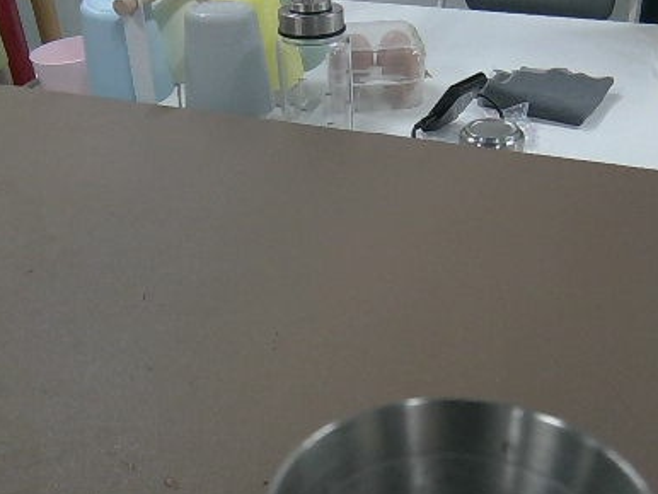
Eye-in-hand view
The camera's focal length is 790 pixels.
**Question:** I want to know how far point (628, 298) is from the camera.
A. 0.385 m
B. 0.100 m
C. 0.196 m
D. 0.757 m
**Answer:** A

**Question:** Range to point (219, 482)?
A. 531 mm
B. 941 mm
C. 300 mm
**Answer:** C

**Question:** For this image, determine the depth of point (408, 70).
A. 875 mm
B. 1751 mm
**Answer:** A

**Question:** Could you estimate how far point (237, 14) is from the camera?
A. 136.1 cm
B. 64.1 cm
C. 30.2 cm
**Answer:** B

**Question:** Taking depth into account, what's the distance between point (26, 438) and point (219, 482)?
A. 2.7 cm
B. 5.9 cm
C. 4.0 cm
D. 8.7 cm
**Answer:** D

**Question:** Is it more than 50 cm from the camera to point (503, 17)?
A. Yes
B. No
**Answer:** A

